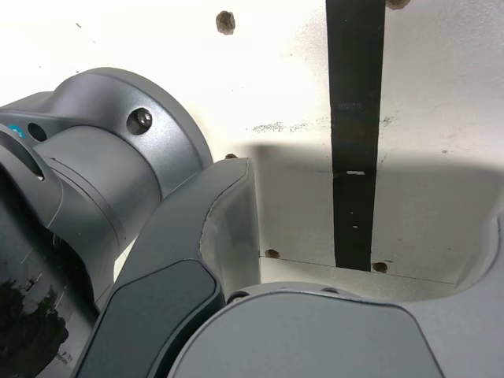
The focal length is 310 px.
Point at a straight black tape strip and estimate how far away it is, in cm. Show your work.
Pixel: (354, 118)
Edge pixels: (331, 135), (378, 135)
Size in the image = 378 - 331 = 47 px
Physical size ~ 2.0 cm
Depth = focal length * physical size / size in the image = 310 * 2.0 / 47 = 13.2 cm
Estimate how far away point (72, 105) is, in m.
0.15
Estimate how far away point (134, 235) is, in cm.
15.0
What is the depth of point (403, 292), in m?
0.18
